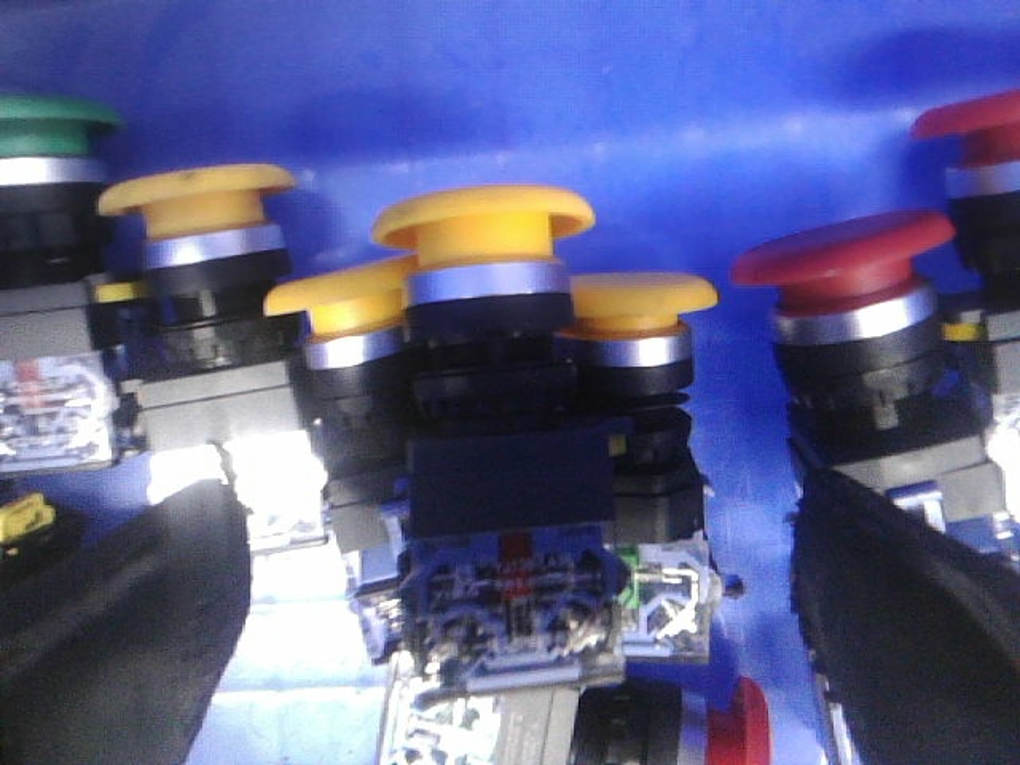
Can I get the width of the dark red domed cap at pixel (851, 263) in meters?
0.015 m
What would the yellow button at pixel (475, 223) measure tip to tip in meters?
0.037 m
Do you think the red button at pixel (738, 732) or the yellow button at pixel (475, 223) is closer to the camera?
the yellow button
Can you estimate how far the yellow button at pixel (475, 223) is from the red button at pixel (738, 732) in meters?
0.114 m
How wide is the yellow button at pixel (475, 223), for grasping purposes in meters?
0.012 m
